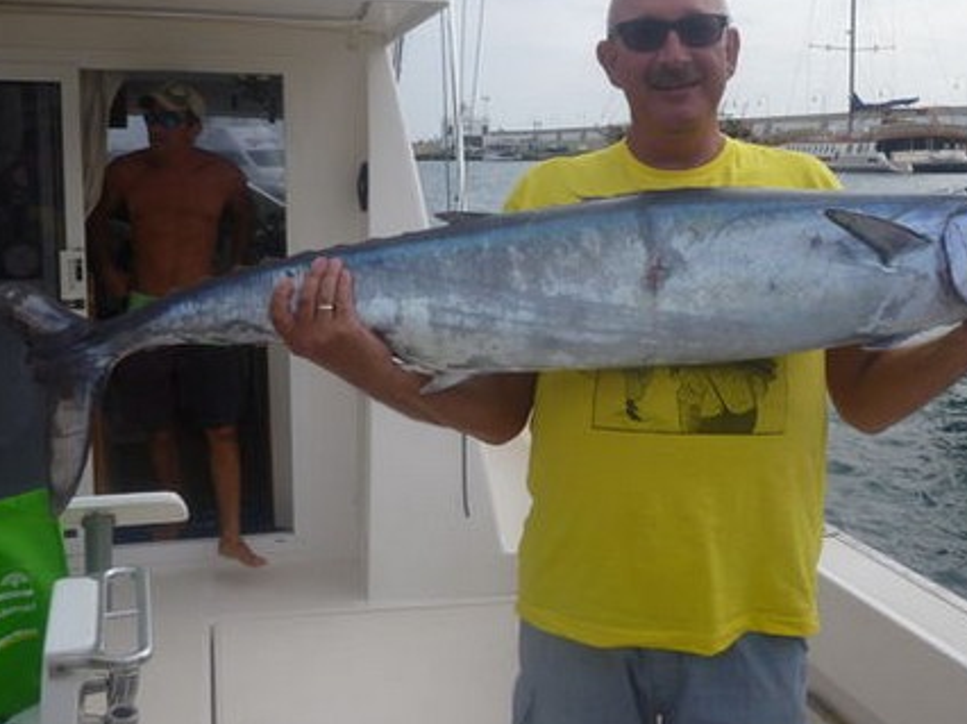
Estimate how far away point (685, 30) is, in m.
1.511
